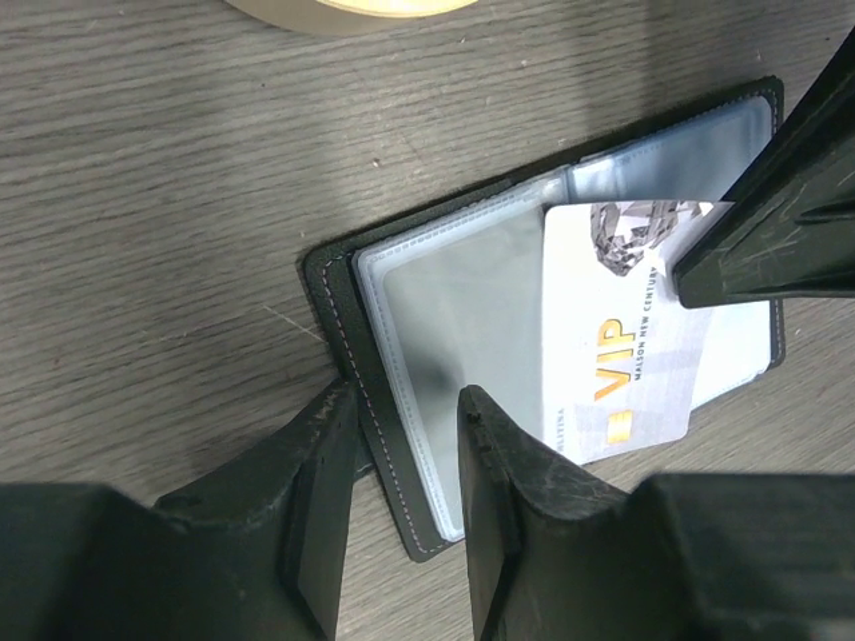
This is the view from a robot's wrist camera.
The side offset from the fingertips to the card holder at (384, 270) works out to 5 mm left.
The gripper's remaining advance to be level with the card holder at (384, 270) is 16 mm.
